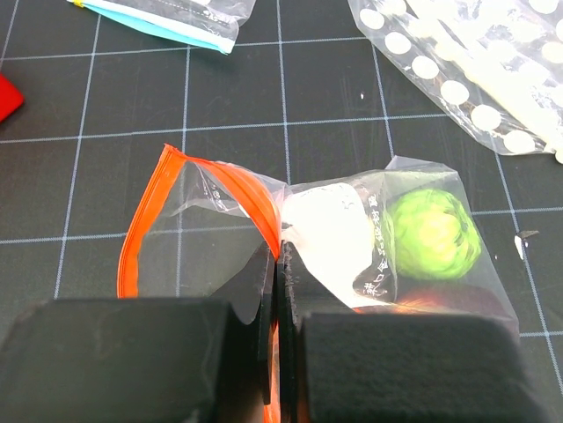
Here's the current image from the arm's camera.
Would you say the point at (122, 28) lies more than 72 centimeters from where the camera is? no
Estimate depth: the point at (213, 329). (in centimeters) 3.4 centimeters
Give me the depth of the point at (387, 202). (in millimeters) 319 millimeters
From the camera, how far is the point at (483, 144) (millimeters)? 343 millimeters
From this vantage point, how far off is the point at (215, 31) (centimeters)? 36.7 centimeters
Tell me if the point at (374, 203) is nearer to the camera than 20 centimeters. no
